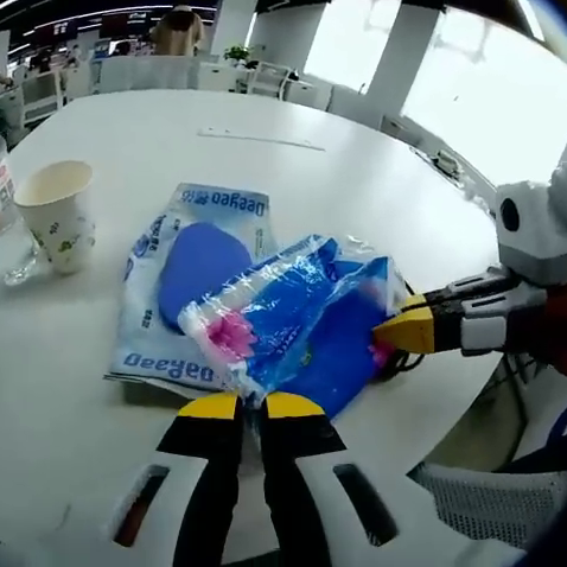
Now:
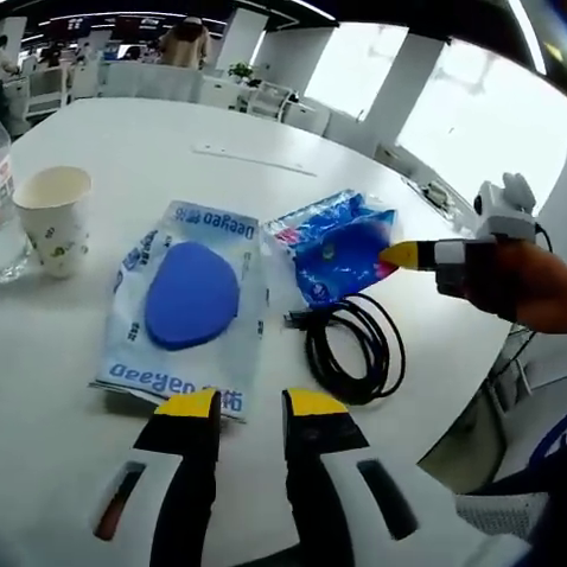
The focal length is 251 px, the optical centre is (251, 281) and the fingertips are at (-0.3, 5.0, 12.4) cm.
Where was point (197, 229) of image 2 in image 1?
[206, 210]
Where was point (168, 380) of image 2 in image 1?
[184, 366]
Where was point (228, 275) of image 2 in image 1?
[241, 254]
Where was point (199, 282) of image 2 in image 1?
[212, 263]
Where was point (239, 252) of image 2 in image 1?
[250, 229]
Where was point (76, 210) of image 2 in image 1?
[79, 202]
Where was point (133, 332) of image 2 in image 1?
[147, 319]
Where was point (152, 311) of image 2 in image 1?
[165, 296]
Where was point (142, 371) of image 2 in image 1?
[158, 359]
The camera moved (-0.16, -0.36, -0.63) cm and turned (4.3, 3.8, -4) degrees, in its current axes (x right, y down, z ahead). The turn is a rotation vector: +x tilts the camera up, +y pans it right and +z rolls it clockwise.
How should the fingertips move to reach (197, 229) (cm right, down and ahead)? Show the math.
Same point in image 1: (206, 210)
Lens distortion: small
With the camera's turn undone = (206, 210) rotated by (-4.3, -3.8, 4) degrees = (194, 226)
Shift in x = 194 - 197 = -3 px, too small to triangulate
Depth by eye ~ 25.3 cm
Right of the camera ~ -5.6 cm
Down from the camera ~ -5.4 cm
Offset = (right, down, depth) - fingertips = (-5.6, -5.4, 25.3) - (-0.3, 5.0, 12.4) = (-5.3, -10.4, 12.9) cm
Is that point where the fingertips would close? no
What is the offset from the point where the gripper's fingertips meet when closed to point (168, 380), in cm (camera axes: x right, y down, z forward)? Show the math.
Same point in image 1: (184, 366)
Lens distortion: too large to triangulate
Depth by eye ~ 14.2 cm
Right of the camera ~ -5.2 cm
Down from the camera ~ 6.2 cm
Offset = (right, down, depth) - fingertips = (-5.2, 6.2, 14.2) - (-0.3, 5.0, 12.4) = (-4.9, 1.2, 1.8) cm
Is that point where the fingertips would close? no
